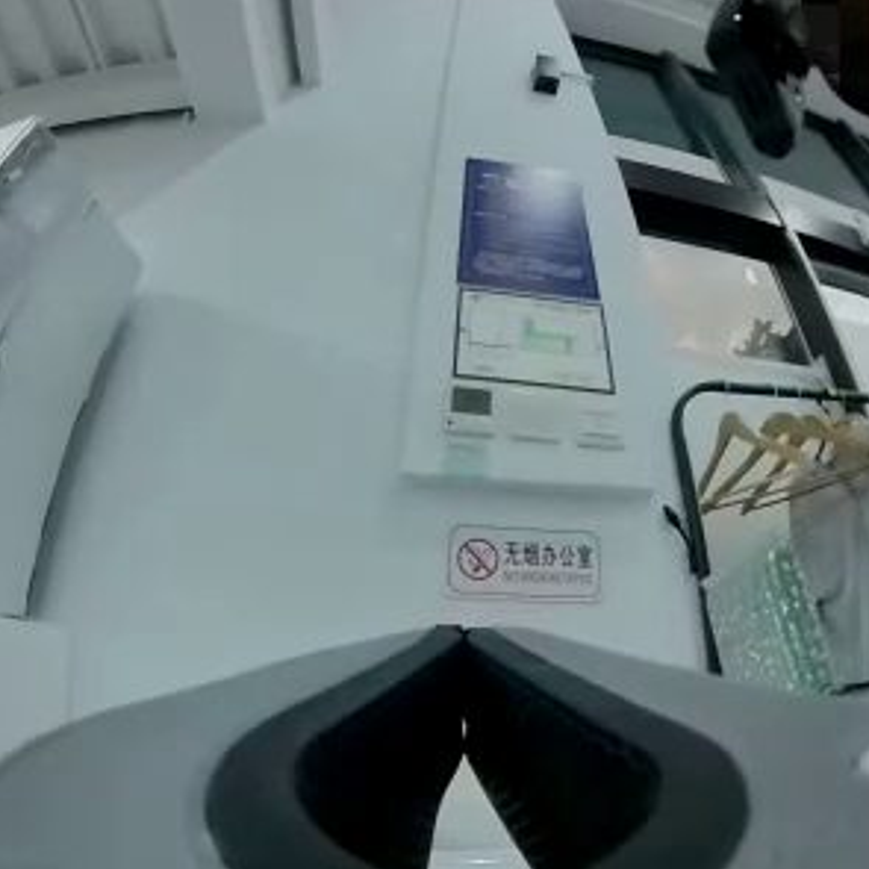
How wide must the gripper open to fit around the no-smoking sign near (525, 564)? Report lengths in mm.
Answer: about 117 millimetres
